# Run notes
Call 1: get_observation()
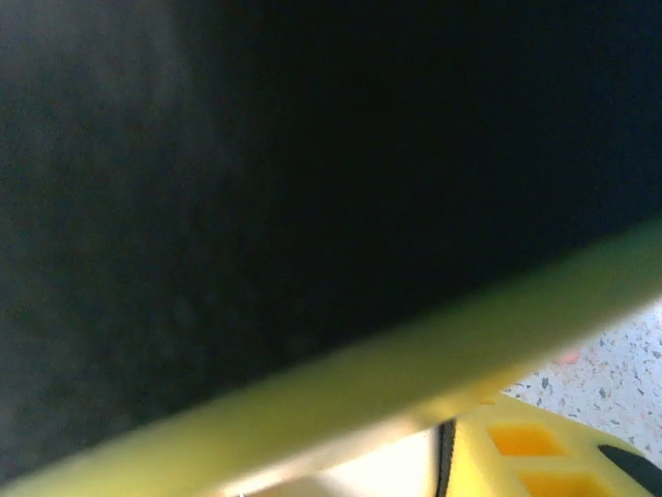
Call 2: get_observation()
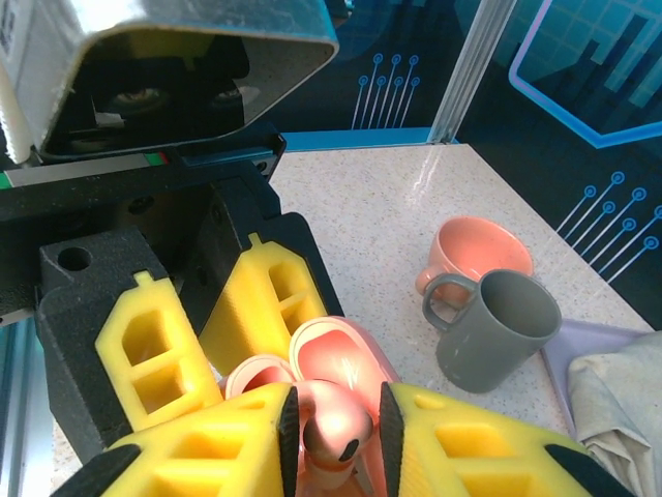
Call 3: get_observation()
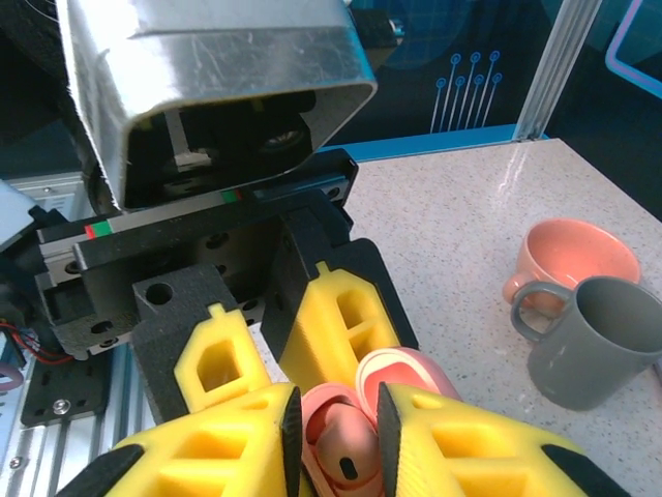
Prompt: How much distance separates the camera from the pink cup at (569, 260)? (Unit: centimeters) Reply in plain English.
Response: The pink cup at (569, 260) sits about 48.6 cm away.

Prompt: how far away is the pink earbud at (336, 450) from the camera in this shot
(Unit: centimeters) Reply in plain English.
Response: Its depth is about 9.3 cm.

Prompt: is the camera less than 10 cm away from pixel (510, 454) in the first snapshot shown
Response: Yes

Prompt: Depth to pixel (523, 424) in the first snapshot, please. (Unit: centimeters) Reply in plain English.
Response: Pixel (523, 424) in the first snapshot sits about 6.9 cm away.

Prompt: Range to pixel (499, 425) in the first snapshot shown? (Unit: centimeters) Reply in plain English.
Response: Around 6.9 cm.

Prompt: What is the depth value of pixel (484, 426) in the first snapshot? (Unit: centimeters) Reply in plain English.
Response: Depth: 6.8 cm.

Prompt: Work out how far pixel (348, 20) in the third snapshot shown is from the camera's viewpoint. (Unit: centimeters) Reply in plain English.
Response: Estimated at 6.3 cm.

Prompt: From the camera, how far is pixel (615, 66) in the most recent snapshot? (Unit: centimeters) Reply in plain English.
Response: 63.1 cm, roughly.

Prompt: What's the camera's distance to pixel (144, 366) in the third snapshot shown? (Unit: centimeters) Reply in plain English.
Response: Roughly 8.7 cm.

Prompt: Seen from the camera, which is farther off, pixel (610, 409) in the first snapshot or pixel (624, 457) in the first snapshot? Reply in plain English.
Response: I'd go with pixel (610, 409) in the first snapshot.

